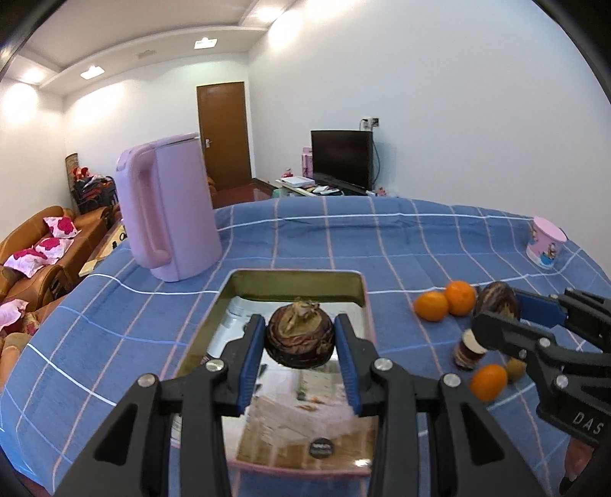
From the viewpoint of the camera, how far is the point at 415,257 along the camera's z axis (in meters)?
0.353

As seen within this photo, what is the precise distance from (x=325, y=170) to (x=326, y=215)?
174.0 cm

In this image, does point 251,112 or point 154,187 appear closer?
point 154,187

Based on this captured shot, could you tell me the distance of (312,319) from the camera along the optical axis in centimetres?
11.4

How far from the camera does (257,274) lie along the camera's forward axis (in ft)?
0.871

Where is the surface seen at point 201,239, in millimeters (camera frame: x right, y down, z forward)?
(-151, -33, 340)

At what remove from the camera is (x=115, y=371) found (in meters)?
0.177

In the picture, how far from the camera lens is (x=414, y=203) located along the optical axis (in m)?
0.414

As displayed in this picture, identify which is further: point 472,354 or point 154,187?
point 154,187

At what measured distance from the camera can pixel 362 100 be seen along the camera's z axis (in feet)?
4.791

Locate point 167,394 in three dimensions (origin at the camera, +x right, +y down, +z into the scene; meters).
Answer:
(-0.047, 0.047, 0.063)

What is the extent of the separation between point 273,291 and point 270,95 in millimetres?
3514

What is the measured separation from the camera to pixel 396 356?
0.202 metres

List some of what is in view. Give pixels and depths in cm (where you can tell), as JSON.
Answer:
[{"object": "tall pink kettle", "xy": [167, 210], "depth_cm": 27.9}, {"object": "open pink tin box", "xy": [364, 301], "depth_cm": 21.7}, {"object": "pink cartoon cup", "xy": [546, 246]}, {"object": "cut dark fruit", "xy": [467, 350], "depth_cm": 16.4}, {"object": "dark brown mangosteen", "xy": [300, 338], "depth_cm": 10.7}]

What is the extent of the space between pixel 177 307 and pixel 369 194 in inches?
57.95

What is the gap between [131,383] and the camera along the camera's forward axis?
0.558ft

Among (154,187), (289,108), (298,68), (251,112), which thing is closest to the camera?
(154,187)

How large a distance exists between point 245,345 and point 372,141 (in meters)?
1.671
